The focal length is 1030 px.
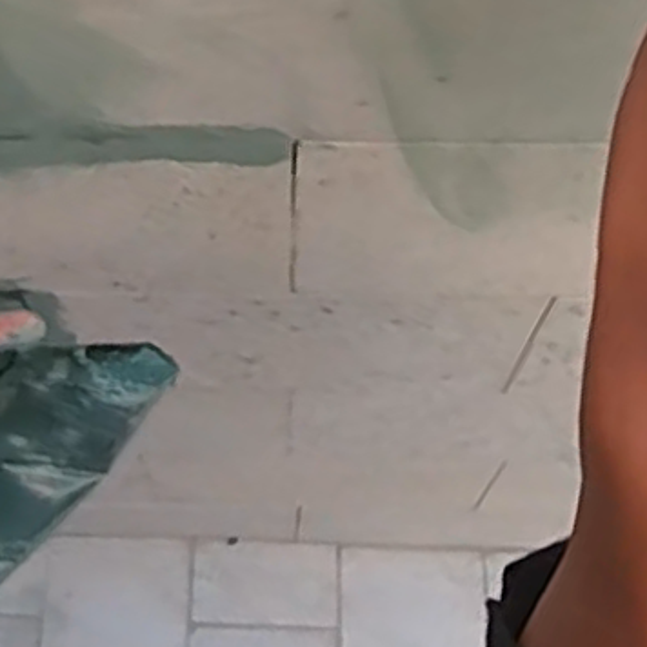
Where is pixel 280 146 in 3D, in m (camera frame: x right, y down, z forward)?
(-0.013, -0.051, 0.297)

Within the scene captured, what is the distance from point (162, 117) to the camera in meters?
0.281

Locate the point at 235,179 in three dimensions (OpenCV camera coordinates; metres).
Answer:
(-0.027, -0.044, 0.312)

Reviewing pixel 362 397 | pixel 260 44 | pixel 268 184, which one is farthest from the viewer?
pixel 362 397

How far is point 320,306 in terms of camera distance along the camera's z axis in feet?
1.293

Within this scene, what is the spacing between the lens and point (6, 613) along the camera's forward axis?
70.8 cm

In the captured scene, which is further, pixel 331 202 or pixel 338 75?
pixel 331 202

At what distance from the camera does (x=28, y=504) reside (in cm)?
25.1

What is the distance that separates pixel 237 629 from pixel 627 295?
1.985 feet

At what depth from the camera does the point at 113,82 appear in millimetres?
267

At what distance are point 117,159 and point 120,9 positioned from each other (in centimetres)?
6.7

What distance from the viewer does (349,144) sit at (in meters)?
0.296

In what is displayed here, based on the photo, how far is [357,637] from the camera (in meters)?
0.718

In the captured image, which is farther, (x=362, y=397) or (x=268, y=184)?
(x=362, y=397)

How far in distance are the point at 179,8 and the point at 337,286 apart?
0.516 feet

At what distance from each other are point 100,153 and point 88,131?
1.1 centimetres

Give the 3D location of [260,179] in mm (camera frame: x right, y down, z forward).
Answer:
(-19, -44, 313)

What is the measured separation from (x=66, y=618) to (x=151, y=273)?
16.77 inches

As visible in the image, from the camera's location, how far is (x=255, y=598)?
2.376 feet

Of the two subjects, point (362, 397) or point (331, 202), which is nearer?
point (331, 202)

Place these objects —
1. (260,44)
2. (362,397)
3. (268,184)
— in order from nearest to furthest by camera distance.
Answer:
1. (260,44)
2. (268,184)
3. (362,397)

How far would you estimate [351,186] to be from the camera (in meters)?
0.316

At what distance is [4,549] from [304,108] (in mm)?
139
